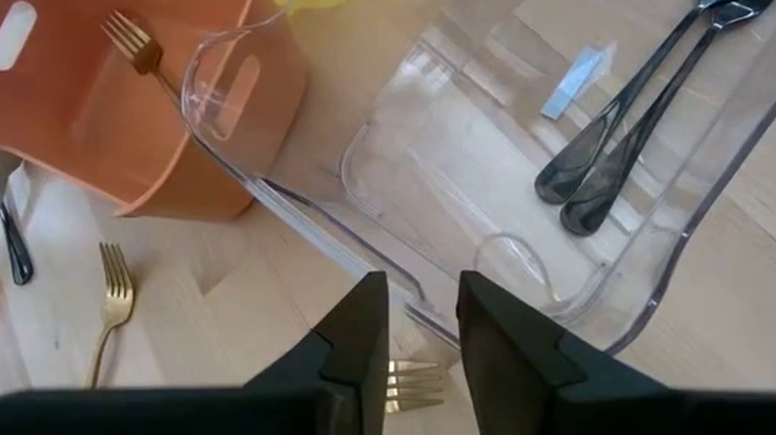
Along the tool's pointing axis, how far past the tip is the orange tray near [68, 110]? [millimeters] No need to be exact. Format: JSON Answer: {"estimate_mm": 250}
Report the distance the gold fork near [118, 284] lies ahead of the fingertips along the gripper's heading. [millimeters] No need to be exact. Format: JSON Answer: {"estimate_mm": 164}
What two moves in the plane normal to the approach direction would put the TCP in line with the orange tray? [millimeters] No need to be exact. Format: JSON Use signs: + is right and up. Answer: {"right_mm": -239, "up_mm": 13}
Relative to the hand, does the gold fork near [118, 284] fall on the left or right? Format: JSON Answer: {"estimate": "left"}
